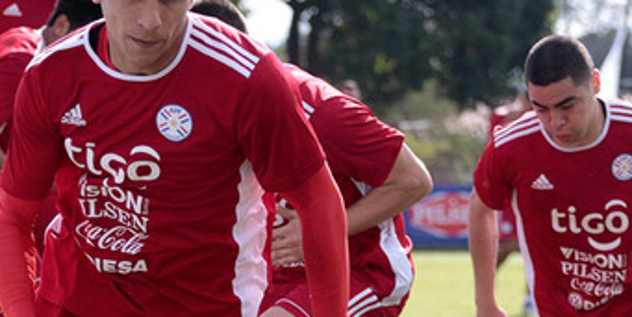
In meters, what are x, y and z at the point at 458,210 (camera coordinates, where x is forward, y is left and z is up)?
(52.15, -2.61, -0.95)

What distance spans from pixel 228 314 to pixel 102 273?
437 millimetres

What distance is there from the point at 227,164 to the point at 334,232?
1.40 feet

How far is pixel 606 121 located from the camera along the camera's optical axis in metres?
12.0

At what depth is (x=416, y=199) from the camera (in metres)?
11.0

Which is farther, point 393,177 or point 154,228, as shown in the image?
point 393,177

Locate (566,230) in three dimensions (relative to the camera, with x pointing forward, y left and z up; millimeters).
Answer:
(11852, -1040, -300)

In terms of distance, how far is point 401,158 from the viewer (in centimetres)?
1092

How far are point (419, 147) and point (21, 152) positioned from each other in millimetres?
67426

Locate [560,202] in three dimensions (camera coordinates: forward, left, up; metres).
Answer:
(11.86, -1.02, -0.19)

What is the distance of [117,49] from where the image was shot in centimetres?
784

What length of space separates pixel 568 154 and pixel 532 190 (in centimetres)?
22

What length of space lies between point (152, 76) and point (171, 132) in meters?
0.16

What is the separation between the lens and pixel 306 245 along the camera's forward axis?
25.7ft

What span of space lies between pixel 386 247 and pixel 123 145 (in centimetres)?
378

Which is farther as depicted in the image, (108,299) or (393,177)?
(393,177)

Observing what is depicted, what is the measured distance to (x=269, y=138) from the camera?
303 inches

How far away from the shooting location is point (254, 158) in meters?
7.83

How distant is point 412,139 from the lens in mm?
77519

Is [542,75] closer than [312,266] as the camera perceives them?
No

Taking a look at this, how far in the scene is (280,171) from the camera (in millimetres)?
7703
